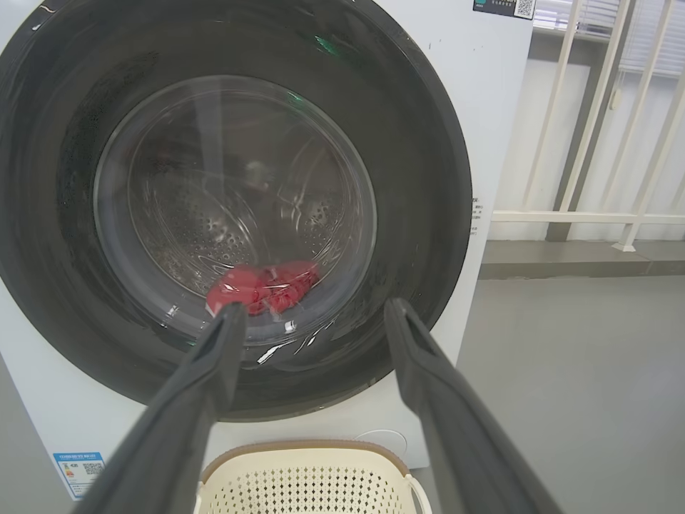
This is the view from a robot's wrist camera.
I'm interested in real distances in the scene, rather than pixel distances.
What distance separates the spot at pixel 166,213 from the spot at pixel 149,343? Roughly is fine. roughly 15 cm
Which is farther from the spot the photo was taken from, the spot at pixel 277,245 or the spot at pixel 149,343? the spot at pixel 277,245
Depth-wise, the spot at pixel 552,286 or the spot at pixel 166,213: which comes first? the spot at pixel 166,213
How far does the spot at pixel 125,188 lie from the point of view of this shot? Roughly is fine. roughly 36 cm
What distance is the spot at pixel 575,64 from the camera at? Roughly is fine. roughly 119 cm
